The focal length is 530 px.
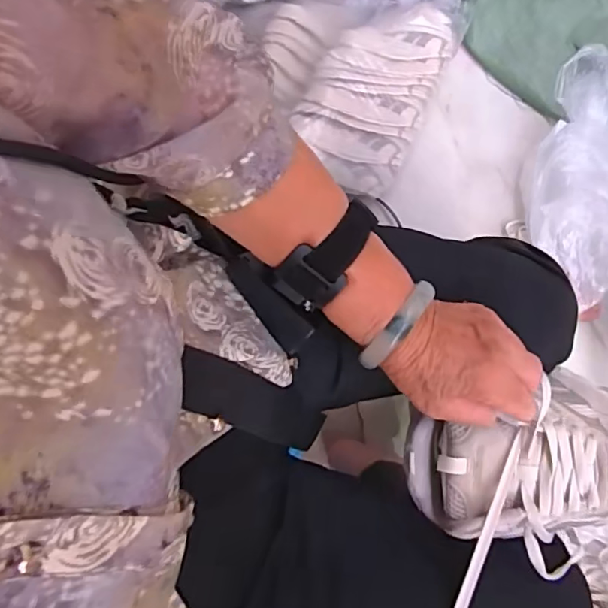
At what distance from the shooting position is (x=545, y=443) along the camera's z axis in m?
0.359

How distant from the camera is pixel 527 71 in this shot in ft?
2.634

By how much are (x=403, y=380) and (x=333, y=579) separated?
0.156 meters

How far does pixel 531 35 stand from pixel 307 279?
78.4cm

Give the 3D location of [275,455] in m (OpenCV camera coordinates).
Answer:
(-0.012, 0.093, 0.366)

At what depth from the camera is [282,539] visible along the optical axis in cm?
40.5

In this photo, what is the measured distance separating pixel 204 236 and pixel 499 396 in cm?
21.8

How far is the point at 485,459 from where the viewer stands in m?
0.371

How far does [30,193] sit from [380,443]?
2.109 feet

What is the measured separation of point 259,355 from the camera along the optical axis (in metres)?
0.335

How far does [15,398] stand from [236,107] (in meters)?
0.152

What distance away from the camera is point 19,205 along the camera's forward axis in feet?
0.608

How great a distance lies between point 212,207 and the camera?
28.8cm

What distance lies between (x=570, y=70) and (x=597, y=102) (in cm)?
7.5

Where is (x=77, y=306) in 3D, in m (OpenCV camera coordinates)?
(-0.070, -0.002, 0.189)

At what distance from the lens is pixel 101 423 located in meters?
0.204

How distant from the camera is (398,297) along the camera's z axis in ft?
1.036

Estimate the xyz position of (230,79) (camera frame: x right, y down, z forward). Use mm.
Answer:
(-33, -113, 259)
